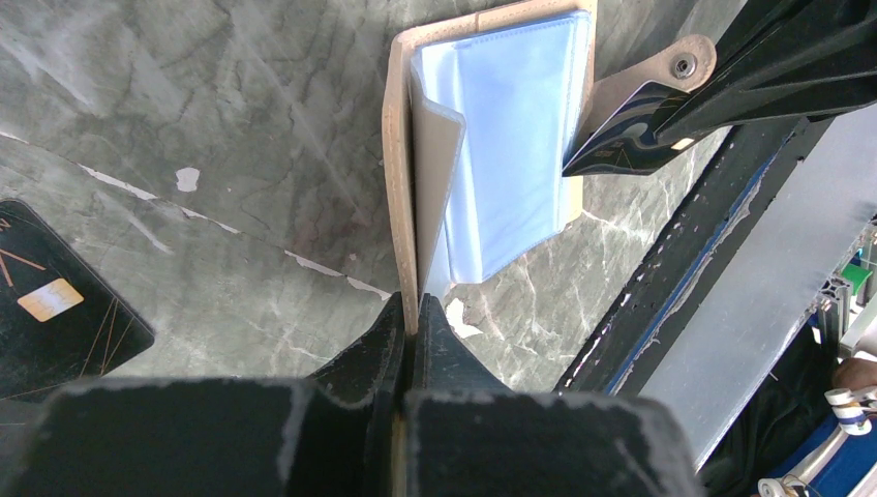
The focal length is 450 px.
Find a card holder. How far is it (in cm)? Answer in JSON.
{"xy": [497, 88], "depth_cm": 15.8}
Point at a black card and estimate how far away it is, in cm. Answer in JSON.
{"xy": [74, 331], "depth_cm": 12.3}
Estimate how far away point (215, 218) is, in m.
0.133
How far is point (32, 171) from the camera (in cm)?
10.5
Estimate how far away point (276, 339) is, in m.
0.163
